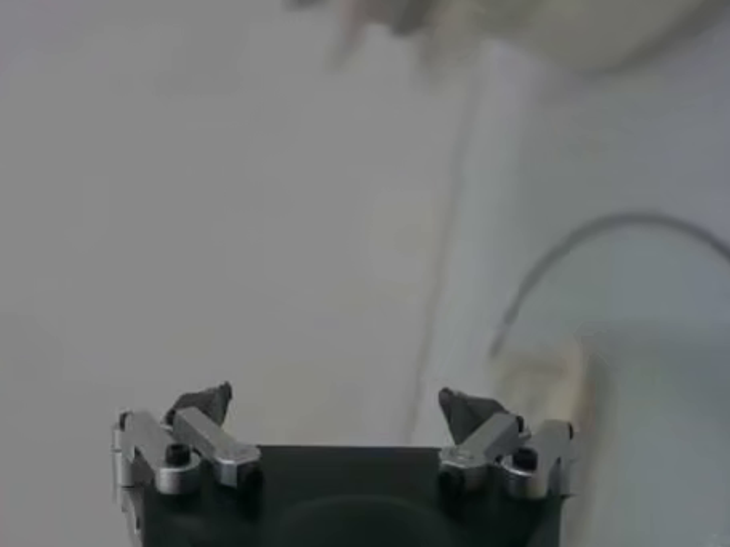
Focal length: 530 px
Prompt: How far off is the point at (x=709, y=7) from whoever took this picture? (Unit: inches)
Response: roughly 10.7 inches

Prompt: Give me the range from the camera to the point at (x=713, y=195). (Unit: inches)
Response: roughly 10.1 inches

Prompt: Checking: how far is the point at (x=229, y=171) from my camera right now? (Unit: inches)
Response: roughly 20.5 inches

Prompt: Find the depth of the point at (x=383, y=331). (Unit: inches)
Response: roughly 22.1 inches

